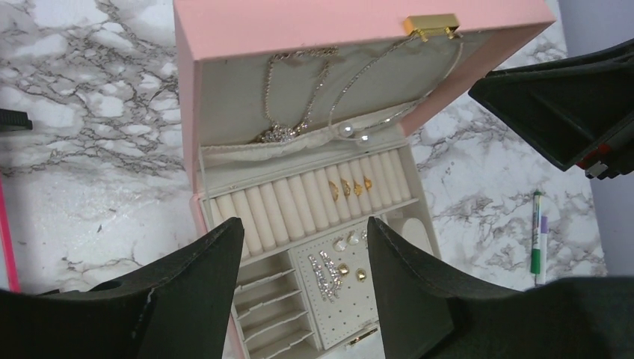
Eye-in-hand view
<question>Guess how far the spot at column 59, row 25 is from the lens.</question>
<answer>Approx. 30.1 cm</answer>
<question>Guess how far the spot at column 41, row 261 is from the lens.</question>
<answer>Approx. 27.7 cm</answer>
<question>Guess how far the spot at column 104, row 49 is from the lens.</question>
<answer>Approx. 31.4 cm</answer>
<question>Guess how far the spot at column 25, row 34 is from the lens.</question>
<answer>Approx. 28.9 cm</answer>
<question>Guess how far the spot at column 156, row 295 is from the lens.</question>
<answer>Approx. 6.8 cm</answer>
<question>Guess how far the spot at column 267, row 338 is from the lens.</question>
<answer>Approx. 28.8 cm</answer>
